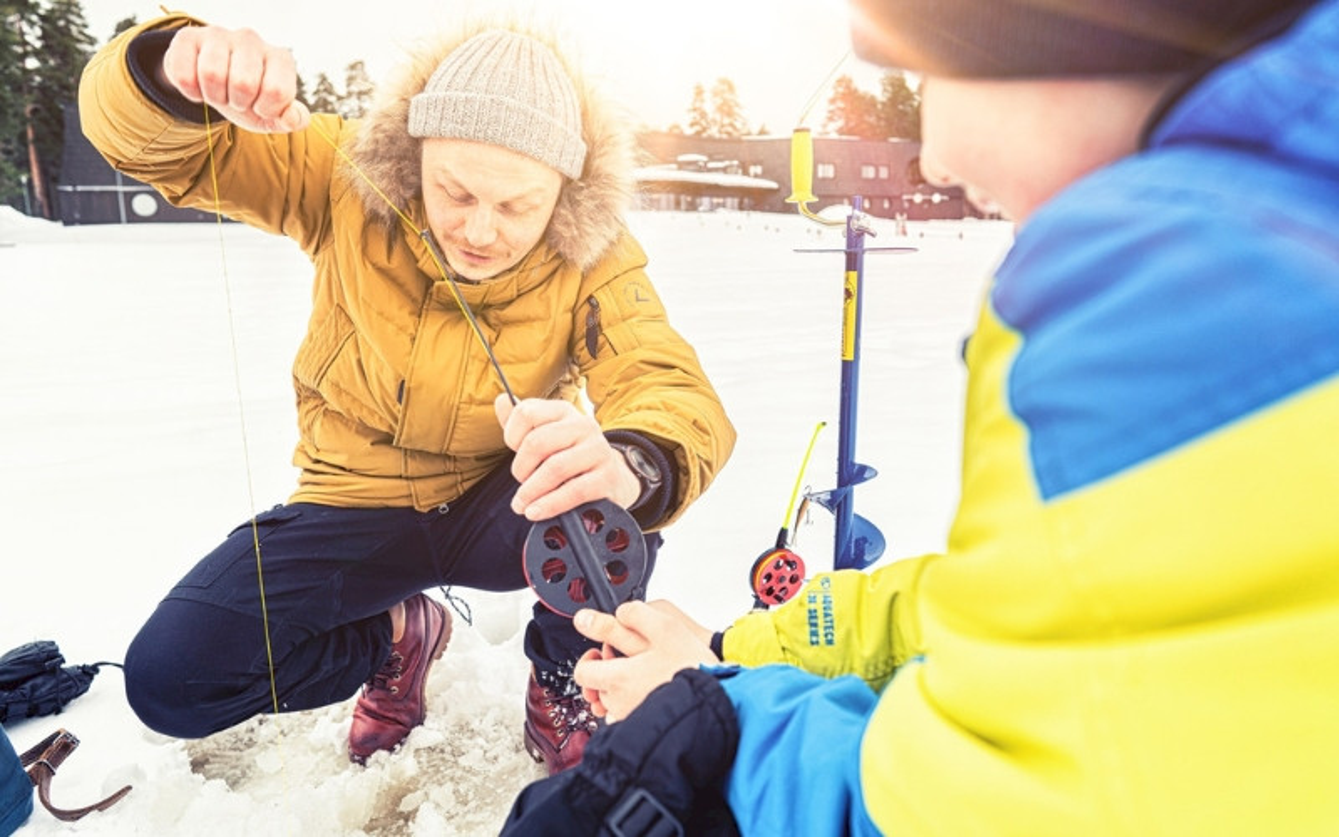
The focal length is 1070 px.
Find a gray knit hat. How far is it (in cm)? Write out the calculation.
Pixel: (504, 101)
Edge pixels: (429, 79), (579, 123)
Apparent size = √((579 - 429)² + (123 - 79)²) = 156 px
Real size ≈ 18.8 cm
Distance = focal length · real size / apparent size = 1070 · 18.8 / 156 = 128.9 cm
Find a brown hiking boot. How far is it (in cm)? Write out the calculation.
Pixel: (400, 682)
Edge pixels: (360, 764), (437, 603)
Apparent size = √((437 - 360)² + (764 - 603)²) = 178 px
Real size ≈ 24.0 cm
Distance = focal length · real size / apparent size = 1070 · 24.0 / 178 = 144.3 cm
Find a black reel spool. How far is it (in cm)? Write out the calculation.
Pixel: (586, 559)
Edge pixels: (526, 571), (645, 546)
Apparent size = √((645 - 526)² + (571 - 546)²) = 122 px
Real size ≈ 11.5 cm
Distance = focal length · real size / apparent size = 1070 · 11.5 / 122 = 100.9 cm
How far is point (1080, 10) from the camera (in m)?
0.600
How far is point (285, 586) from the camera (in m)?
1.355
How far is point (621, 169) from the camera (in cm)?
139.2
